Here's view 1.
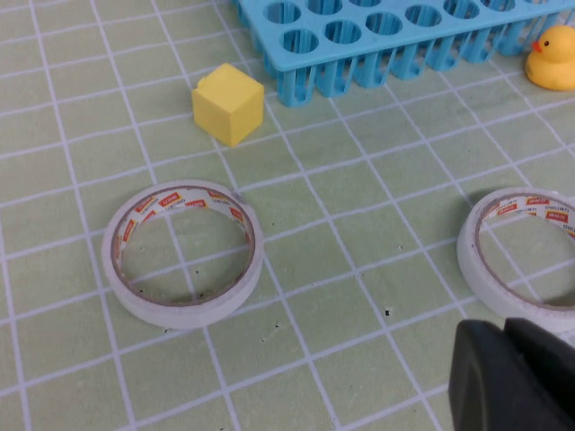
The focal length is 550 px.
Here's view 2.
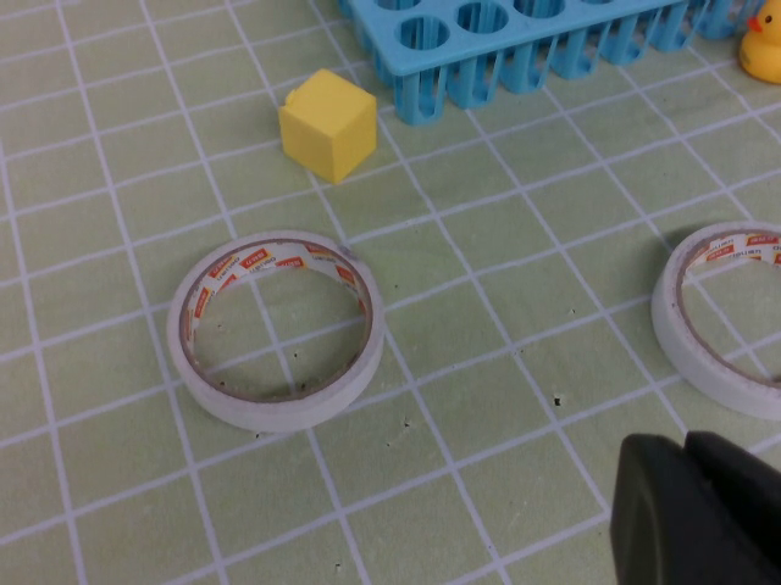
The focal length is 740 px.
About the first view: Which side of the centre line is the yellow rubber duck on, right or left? right
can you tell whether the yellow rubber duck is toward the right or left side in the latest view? right
